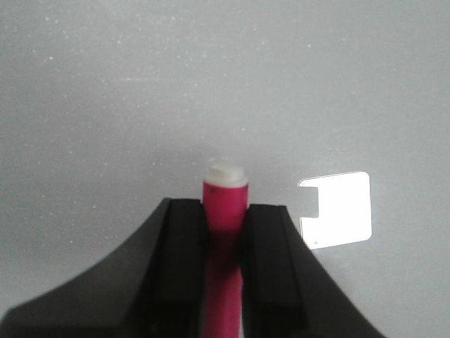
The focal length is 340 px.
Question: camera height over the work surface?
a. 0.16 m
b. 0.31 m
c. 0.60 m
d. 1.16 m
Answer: a. 0.16 m

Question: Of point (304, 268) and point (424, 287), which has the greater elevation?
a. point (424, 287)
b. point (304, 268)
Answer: b. point (304, 268)

